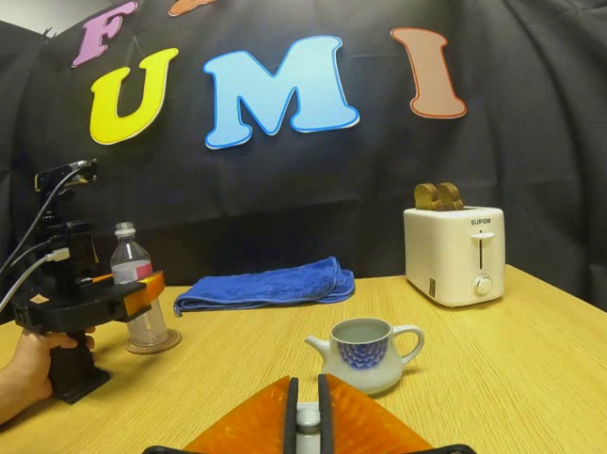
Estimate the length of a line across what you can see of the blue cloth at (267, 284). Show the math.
True span ≈ 35.0 cm
Edges: (185, 292), (353, 277)
Span in pixels = √((353 − 185)² + (292 − 277)²) = 169 px
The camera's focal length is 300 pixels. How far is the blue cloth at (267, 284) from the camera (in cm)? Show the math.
Distance = focal length × true span ÷ span in pixels = 300 × 35.0 ÷ 169 = 62.1 cm
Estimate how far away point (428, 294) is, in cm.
47.6
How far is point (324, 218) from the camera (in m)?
0.66
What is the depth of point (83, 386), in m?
0.25
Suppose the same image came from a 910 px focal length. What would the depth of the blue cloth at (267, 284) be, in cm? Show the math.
Distance = focal length × true span ÷ span in pixels = 910 × 35.0 ÷ 169 = 188.5 cm
